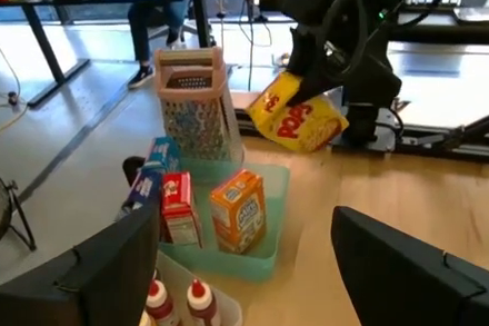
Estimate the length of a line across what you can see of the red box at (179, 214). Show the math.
True span ≈ 10.2 cm
Opposite edges: (171, 174), (186, 243)
Span in pixels = √((186 - 171)² + (243 - 174)²) = 71 px
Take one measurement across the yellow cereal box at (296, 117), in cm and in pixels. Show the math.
True span ≈ 7.8 cm
Opposite edges: (273, 141), (317, 97)
Span in pixels = √((317 - 273)² + (141 - 97)²) = 62 px
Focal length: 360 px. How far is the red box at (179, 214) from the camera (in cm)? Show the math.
Distance from the camera = focal length × true span / span in pixels = 360 × 10.2 / 71 = 51.7 cm
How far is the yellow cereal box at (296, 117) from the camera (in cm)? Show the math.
Distance from the camera = focal length × true span / span in pixels = 360 × 7.8 / 62 = 45.3 cm
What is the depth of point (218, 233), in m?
0.530
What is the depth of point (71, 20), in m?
4.255
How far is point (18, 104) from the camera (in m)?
2.887
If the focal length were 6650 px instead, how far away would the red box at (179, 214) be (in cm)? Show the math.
Distance from the camera = focal length × true span / span in pixels = 6650 × 10.2 / 71 = 955.4 cm
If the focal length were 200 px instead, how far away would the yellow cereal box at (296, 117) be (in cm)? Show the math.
Distance from the camera = focal length × true span / span in pixels = 200 × 7.8 / 62 = 25.2 cm
